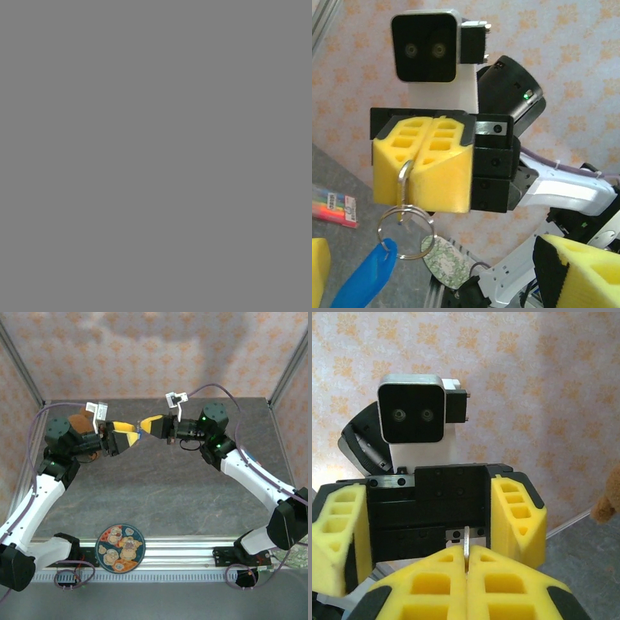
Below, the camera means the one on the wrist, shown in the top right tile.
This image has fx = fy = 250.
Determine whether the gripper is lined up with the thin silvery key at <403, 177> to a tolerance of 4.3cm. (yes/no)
yes
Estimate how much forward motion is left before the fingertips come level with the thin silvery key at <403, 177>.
Approx. 0.015m.
